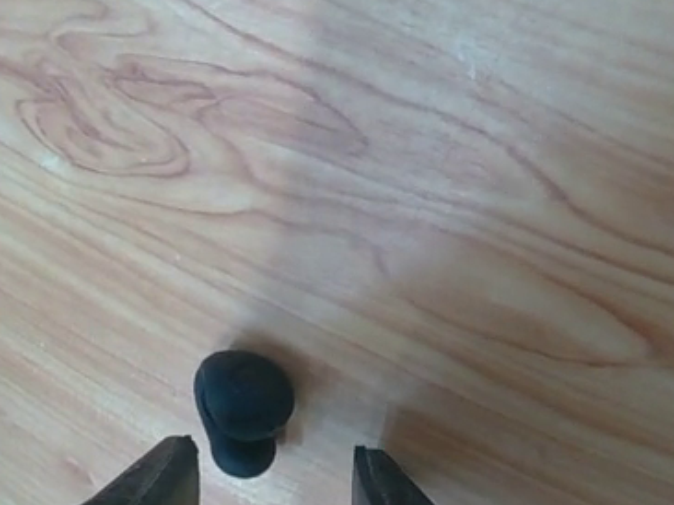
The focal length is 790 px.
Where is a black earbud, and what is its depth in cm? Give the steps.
Position in the image: (244, 389)
Endpoints: (231, 350), (266, 470)
Size in pixels = √((266 − 231)² + (470 − 350)²) = 125 px
Real size ≈ 2.6 cm
Distance = focal length × real size ÷ size in pixels = 790 × 2.6 ÷ 125 = 16.4 cm
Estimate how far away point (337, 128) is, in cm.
12.3
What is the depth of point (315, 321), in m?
0.144
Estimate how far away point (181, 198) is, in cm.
14.9
